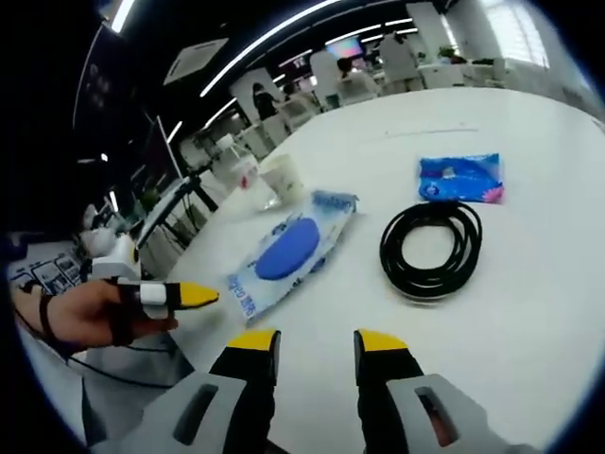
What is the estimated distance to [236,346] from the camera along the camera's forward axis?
77 millimetres

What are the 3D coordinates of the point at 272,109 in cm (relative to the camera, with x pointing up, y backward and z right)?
(213.5, -284.3, -66.2)

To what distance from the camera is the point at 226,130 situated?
14.163 feet

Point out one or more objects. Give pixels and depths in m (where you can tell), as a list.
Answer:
- wipe pack (288, 253): 0.267 m
- tissue packet (460, 177): 0.213 m
- cable (431, 248)

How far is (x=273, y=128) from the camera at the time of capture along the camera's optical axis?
3134 millimetres

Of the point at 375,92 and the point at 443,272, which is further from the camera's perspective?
the point at 375,92

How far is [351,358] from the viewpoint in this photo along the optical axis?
150 millimetres

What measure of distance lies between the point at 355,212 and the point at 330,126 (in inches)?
22.64

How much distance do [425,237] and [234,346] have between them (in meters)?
0.206

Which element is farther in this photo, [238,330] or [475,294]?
[238,330]

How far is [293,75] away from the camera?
104.93 inches

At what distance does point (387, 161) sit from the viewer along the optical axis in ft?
1.117

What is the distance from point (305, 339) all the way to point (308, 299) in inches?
1.85

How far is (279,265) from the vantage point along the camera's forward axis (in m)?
0.259

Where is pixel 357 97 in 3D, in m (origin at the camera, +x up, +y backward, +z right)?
(1.761, -2.066, 0.583)

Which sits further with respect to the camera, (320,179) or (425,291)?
(320,179)

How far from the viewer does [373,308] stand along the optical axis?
17.4 cm

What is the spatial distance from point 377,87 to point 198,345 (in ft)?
9.657
